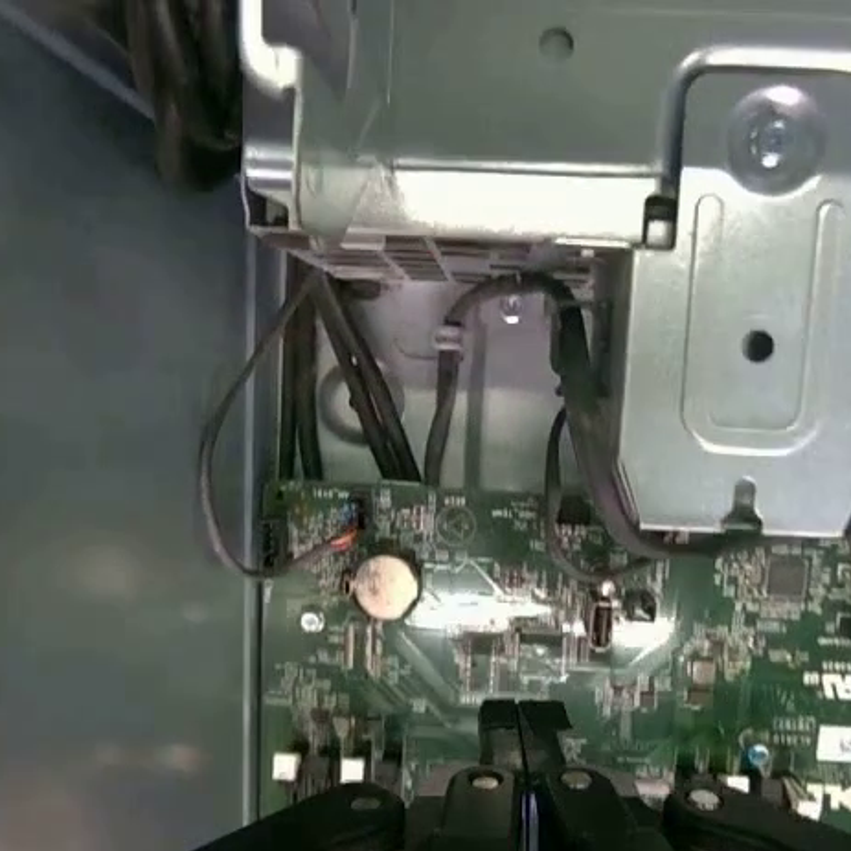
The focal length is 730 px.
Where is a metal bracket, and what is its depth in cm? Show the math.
Location: (748, 339)
Edge pixels: (744, 516), (764, 49)
Size in the image = sqrt((764 - 744)^2 + (516 - 49)^2) = 467 px
Real size ≈ 8.5 cm
Depth = focal length * real size / size in the image = 730 * 8.5 / 467 = 13.3 cm
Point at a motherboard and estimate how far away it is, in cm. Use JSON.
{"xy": [822, 666], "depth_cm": 22.7}
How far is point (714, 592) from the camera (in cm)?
22.5
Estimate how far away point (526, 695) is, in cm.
23.2
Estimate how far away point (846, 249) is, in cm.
13.3
